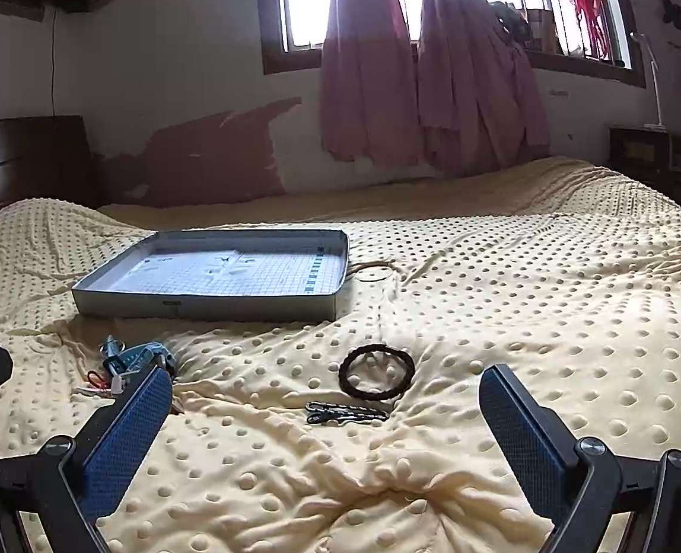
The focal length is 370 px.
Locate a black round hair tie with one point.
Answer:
[376,372]

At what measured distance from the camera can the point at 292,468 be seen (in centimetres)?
17.6

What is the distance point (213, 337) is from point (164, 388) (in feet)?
0.815

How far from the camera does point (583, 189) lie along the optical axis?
852 millimetres

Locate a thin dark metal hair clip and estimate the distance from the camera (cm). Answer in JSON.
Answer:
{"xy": [346, 411], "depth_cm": 24.4}

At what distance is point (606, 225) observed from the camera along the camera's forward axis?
0.545 m

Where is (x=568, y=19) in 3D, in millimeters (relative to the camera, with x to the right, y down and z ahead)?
(1054, -1138, 1090)

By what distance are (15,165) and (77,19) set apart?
2.824 ft

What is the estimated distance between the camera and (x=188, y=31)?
45.05 inches

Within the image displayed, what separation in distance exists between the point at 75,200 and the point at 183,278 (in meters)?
1.141

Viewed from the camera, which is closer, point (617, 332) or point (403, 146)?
point (617, 332)

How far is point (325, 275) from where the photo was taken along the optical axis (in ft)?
1.602

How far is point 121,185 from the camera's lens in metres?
1.383

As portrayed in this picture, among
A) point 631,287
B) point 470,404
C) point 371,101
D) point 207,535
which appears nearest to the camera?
point 207,535

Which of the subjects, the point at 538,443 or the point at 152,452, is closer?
the point at 538,443

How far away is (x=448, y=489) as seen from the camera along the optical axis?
0.140 metres

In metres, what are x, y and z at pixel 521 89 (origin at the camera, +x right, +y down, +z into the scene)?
(0.710, -0.713, 1.152)

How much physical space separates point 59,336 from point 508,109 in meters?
1.477

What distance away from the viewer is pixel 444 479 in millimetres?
143
